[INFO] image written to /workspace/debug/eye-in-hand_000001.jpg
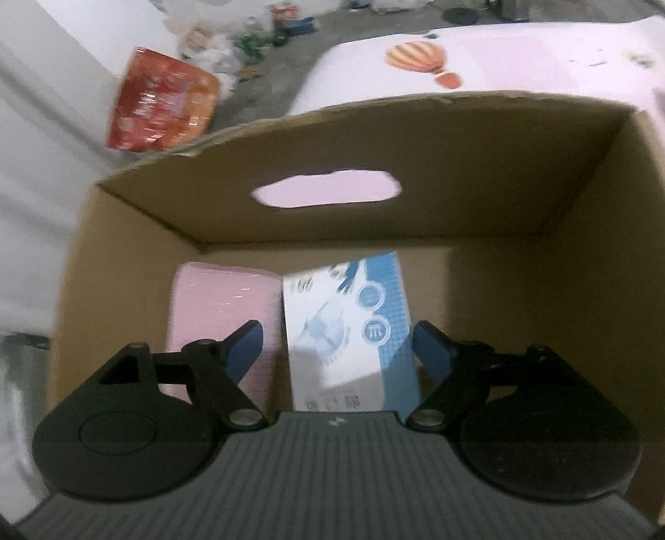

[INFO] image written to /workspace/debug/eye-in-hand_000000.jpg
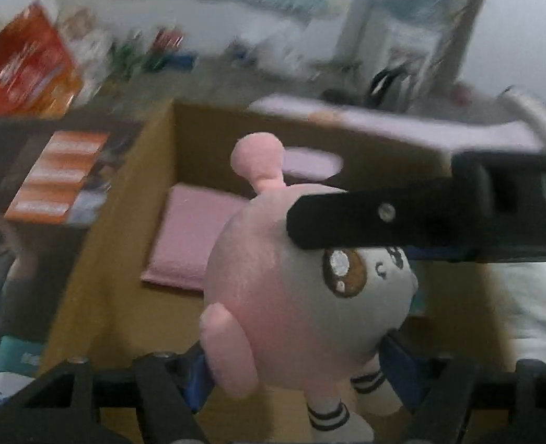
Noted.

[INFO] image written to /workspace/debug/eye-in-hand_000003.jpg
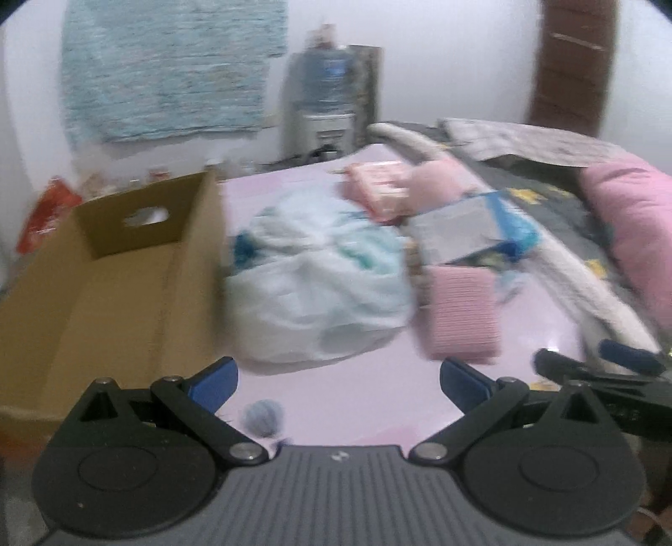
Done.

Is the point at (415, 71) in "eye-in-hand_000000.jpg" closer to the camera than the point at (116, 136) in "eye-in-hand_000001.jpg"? no
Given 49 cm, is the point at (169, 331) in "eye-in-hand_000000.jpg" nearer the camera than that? yes
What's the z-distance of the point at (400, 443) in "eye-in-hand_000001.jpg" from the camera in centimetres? 5.1
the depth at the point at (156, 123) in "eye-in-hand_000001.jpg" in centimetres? 95.6
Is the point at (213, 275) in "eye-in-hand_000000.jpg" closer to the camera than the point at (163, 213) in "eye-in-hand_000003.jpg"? yes
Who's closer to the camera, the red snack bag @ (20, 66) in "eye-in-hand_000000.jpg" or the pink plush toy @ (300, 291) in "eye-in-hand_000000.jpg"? pink plush toy
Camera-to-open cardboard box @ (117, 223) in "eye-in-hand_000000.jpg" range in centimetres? 25.7
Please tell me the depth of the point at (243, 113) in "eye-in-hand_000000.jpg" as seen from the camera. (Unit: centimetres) 36.2
